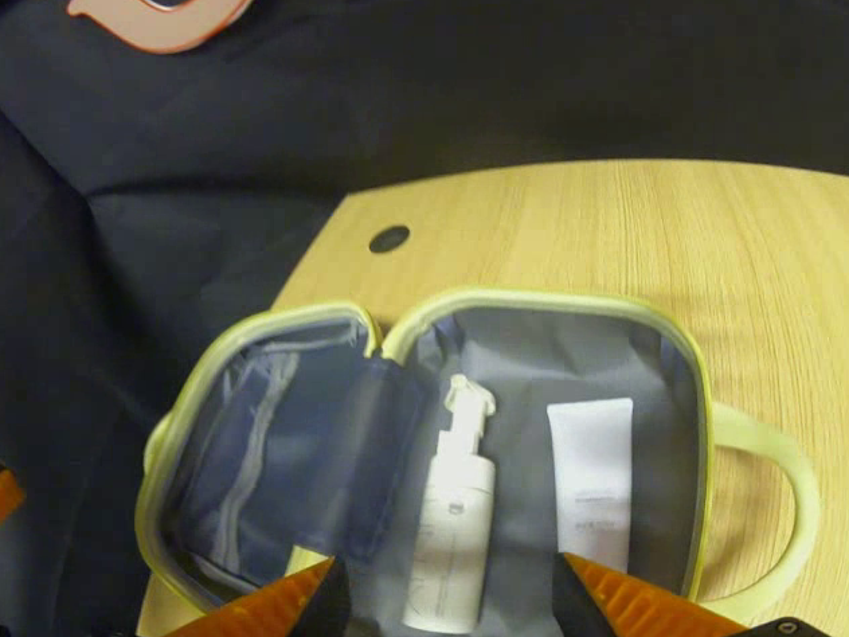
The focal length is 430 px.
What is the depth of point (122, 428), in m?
0.603
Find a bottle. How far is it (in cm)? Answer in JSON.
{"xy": [443, 593], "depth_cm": 21.8}
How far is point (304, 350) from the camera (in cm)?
39.9
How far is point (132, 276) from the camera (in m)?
0.532
